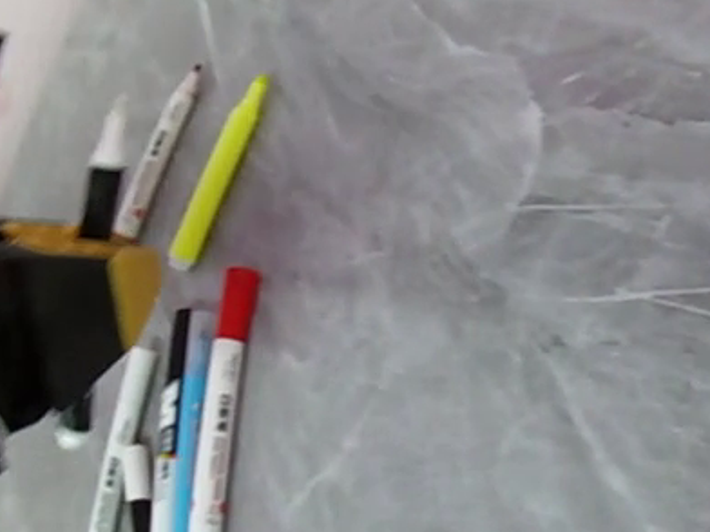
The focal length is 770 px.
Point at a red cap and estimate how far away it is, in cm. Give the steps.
Location: (241, 297)
Edge pixels: (232, 338), (244, 269)
Size in pixels = √((244 − 232)² + (338 − 269)²) = 70 px
Real size ≈ 3.6 cm
Depth = focal length × real size / size in pixels = 770 × 3.6 / 70 = 39.6 cm
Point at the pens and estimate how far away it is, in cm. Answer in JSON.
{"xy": [172, 431], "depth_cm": 37.7}
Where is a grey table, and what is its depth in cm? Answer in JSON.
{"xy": [633, 69], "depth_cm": 30.6}
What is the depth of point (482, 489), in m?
0.297
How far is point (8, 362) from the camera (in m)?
0.218
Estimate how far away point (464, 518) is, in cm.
29.8
